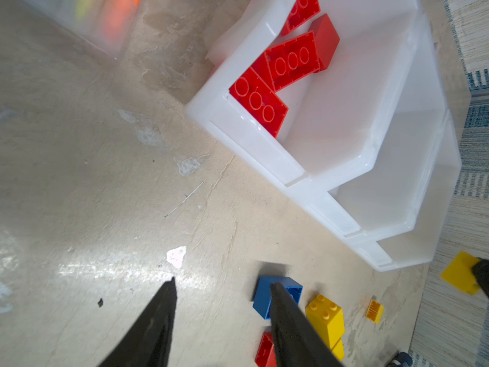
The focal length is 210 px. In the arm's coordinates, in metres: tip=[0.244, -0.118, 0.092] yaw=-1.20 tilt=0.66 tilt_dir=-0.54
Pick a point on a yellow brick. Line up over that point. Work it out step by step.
Yellow brick: pixel (324, 315)
Where the gripper would land: (166, 239)
Offset right in the picture ≈ 0.186 m
Offset up in the picture ≈ -0.120 m
Picture right, in the arm's axes = (cos(yaw), sin(yaw)) = (cos(-1.20), sin(-1.20)) = (0.362, -0.932)
Picture up, in the arm's axes = (-sin(yaw), cos(yaw)) = (0.932, 0.362)
Move = offset right * picture right + offset up * picture up = 0.186 * (0.362, -0.932) + (-0.120) * (0.932, 0.362) = (-0.045, -0.217) m
Goal = tip + move = (0.244, -0.118) + (-0.045, -0.217) = (0.199, -0.335) m
Length of the move = sqrt((-0.045)^2 + (-0.217)^2) = 0.222 m
Lined up already (within 0.02 m)? 0.222 >= 0.02, so no
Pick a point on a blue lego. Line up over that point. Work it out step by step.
Blue lego: pixel (261, 305)
Where the gripper would land: (166, 239)
Offset right in the picture ≈ 0.091 m
Offset up in the picture ≈ -0.077 m
Picture right, in the arm's axes = (cos(yaw), sin(yaw)) = (cos(-1.20), sin(-1.20)) = (0.362, -0.932)
Picture up, in the arm's axes = (-sin(yaw), cos(yaw)) = (0.932, 0.362)
Move = offset right * picture right + offset up * picture up = 0.091 * (0.362, -0.932) + (-0.077) * (0.932, 0.362) = (-0.039, -0.113) m
Goal = tip + move = (0.244, -0.118) + (-0.039, -0.113) = (0.205, -0.231) m
Length of the move = sqrt((-0.039)^2 + (-0.113)^2) = 0.120 m
Lined up already (within 0.02 m)? 0.120 >= 0.02, so no
